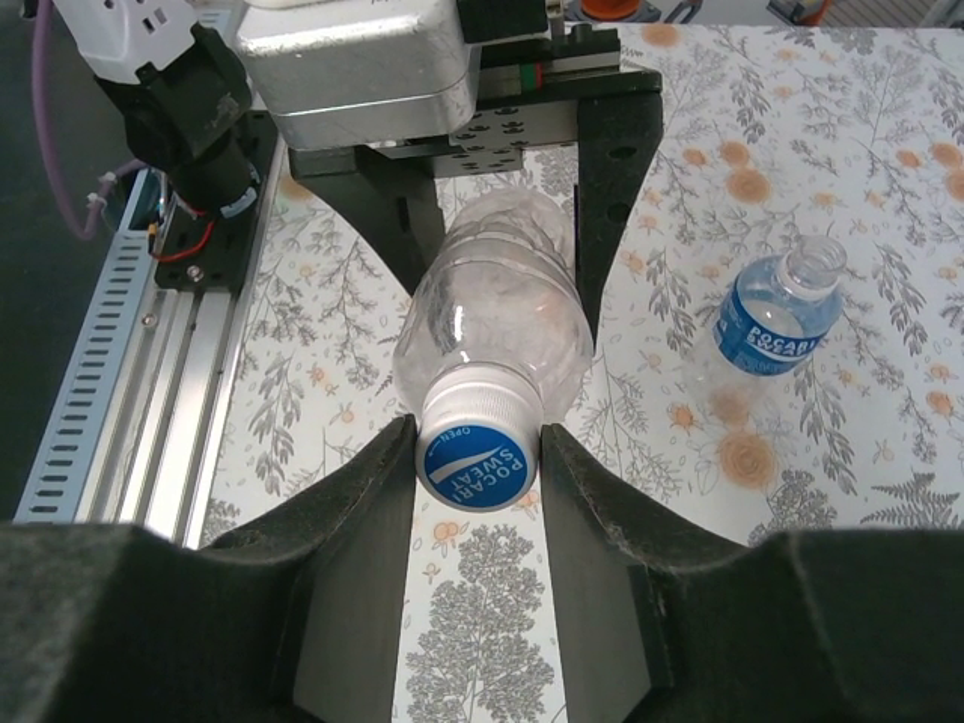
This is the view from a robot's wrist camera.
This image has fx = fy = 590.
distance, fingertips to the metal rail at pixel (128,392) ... 39.7 centimetres
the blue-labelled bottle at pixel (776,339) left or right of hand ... right
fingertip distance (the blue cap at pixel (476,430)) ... 1.5 centimetres
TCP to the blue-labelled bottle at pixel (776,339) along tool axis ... 14.7 centimetres
